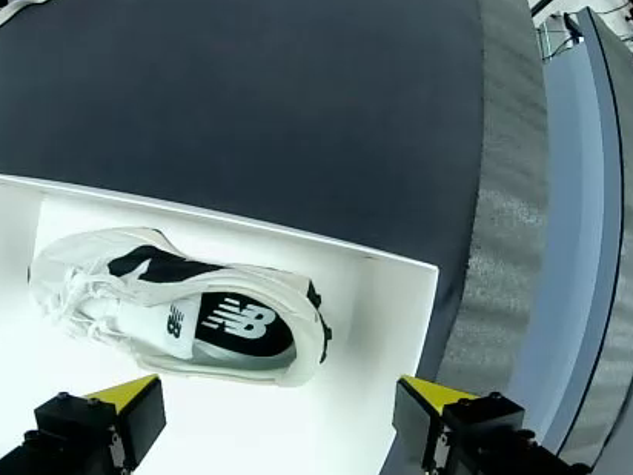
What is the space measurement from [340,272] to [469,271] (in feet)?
0.489

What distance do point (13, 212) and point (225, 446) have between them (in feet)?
1.126

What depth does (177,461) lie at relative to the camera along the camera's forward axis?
280 millimetres

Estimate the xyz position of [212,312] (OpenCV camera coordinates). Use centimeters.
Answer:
(-8.6, 6.3, 25.6)

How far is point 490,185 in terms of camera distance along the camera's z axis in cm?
33.9

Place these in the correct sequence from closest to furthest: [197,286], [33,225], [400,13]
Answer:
[197,286] < [33,225] < [400,13]

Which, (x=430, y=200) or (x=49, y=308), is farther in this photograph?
(x=430, y=200)

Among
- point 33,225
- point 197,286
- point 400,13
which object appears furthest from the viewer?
point 400,13

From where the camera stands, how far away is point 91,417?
56 mm

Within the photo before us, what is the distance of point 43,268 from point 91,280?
0.258 ft

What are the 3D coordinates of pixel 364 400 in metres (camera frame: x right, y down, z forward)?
(0.040, 0.124, 0.227)

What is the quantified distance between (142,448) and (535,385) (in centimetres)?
48.7

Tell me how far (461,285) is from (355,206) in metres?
0.147

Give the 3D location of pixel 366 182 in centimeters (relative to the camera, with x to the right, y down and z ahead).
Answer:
(5.0, -5.5, 31.9)

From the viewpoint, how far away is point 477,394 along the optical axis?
0.334 meters

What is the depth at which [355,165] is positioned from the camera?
1.043 ft

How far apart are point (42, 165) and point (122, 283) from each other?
0.737 ft

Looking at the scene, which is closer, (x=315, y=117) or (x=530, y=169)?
(x=315, y=117)

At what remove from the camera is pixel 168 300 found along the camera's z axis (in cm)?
20.7

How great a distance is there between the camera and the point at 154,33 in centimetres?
29.4

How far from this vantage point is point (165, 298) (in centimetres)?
20.7

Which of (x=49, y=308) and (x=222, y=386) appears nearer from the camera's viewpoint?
(x=49, y=308)

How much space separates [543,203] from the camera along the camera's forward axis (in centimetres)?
35.3
